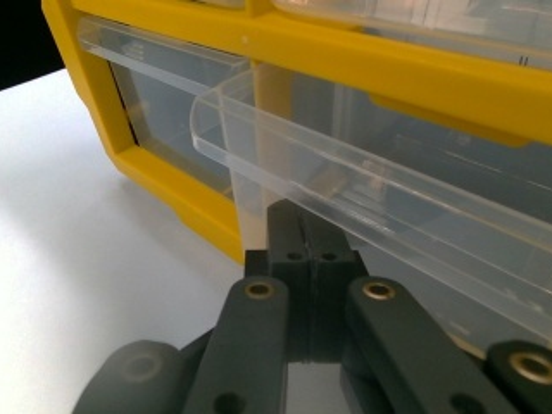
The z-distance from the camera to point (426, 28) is 8.6 centimetres.
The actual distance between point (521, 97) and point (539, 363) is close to 5.0 centimetres.
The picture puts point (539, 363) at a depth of 5.7 centimetres.
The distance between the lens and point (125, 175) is 25.6 centimetres.
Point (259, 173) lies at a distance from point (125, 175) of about 18.8 centimetres.
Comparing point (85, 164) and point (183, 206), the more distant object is point (85, 164).
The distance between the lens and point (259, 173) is 9.7 centimetres.
